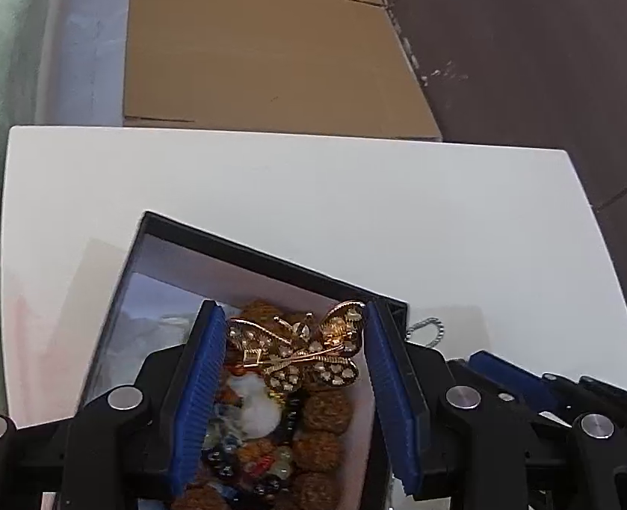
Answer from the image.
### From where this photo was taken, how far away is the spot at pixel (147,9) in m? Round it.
0.81 m.

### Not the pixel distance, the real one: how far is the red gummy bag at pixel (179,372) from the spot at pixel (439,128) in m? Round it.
The camera can't see the red gummy bag from here.

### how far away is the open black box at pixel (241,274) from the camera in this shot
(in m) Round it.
0.17 m.

